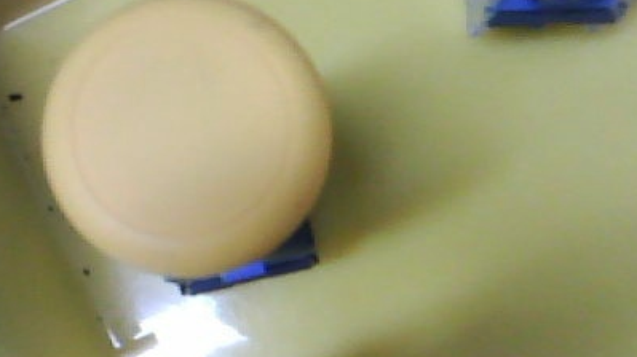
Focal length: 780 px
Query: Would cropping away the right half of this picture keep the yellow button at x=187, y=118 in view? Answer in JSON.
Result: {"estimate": "yes"}
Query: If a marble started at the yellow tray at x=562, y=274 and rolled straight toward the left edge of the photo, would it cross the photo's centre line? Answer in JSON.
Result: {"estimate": "yes"}
